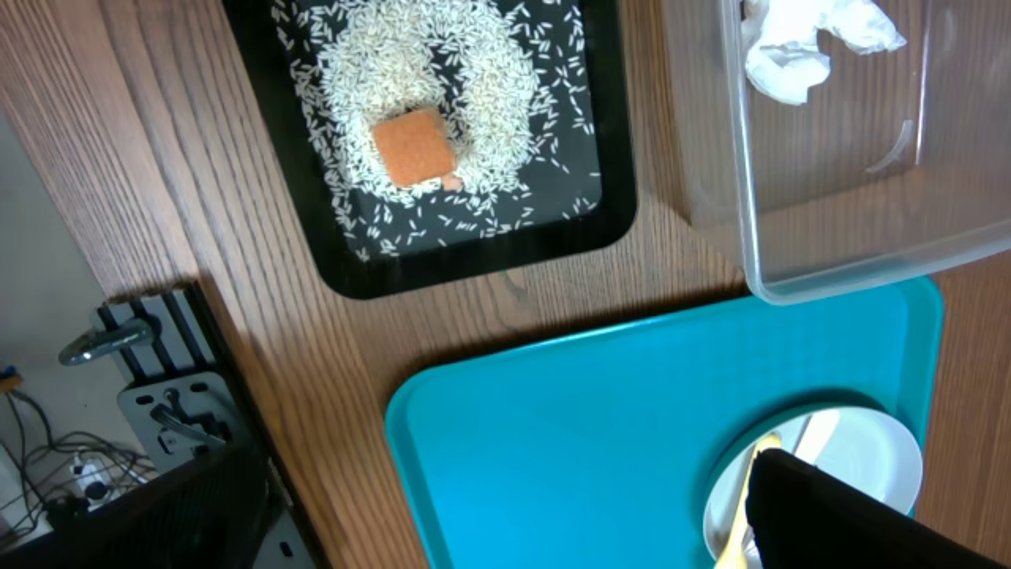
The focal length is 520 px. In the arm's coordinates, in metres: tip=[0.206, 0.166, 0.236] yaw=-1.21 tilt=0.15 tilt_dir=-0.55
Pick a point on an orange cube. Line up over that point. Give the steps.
Orange cube: at (413, 143)
Going straight down, the gripper lands at: (461, 202)
Gap right in the picture ≈ -0.026 m
Gap up in the picture ≈ 0.039 m
Picture right, in the arm's axes = (cos(yaw), sin(yaw)) = (cos(-1.21), sin(-1.21)) = (0.353, -0.936)
Picture up, in the arm's axes = (-sin(yaw), cos(yaw)) = (0.936, 0.353)
Move = gap right × picture right + gap up × picture up = -0.026 × (0.353, -0.936) + 0.039 × (0.936, 0.353) = (0.027, 0.038) m
Target = tip + move = (0.206, 0.166) + (0.027, 0.038) = (0.233, 0.204) m
Distance to move = √(0.027² + 0.038²) = 0.047 m
Lined up already (within 0.02 m)? 0.047 ≥ 0.02, so no
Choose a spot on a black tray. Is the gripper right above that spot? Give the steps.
Black tray: at (381, 277)
Going straight down, the gripper lands at: (461, 202)
Gap right in the picture ≈ -0.051 m
Gap up in the picture ≈ -0.046 m
Picture right, in the arm's axes = (cos(yaw), sin(yaw)) = (cos(-1.21), sin(-1.21)) = (0.353, -0.936)
Picture up, in the arm's axes = (-sin(yaw), cos(yaw)) = (0.936, 0.353)
Move = gap right × picture right + gap up × picture up = -0.051 × (0.353, -0.936) + (-0.046) × (0.936, 0.353) = (-0.061, 0.031) m
Target = tip + move = (0.206, 0.166) + (-0.061, 0.031) = (0.145, 0.197) m
Distance to move = √((-0.061)² + 0.031²) = 0.068 m
Lined up (within 0.02 m)? 0.068 ≥ 0.02, so no
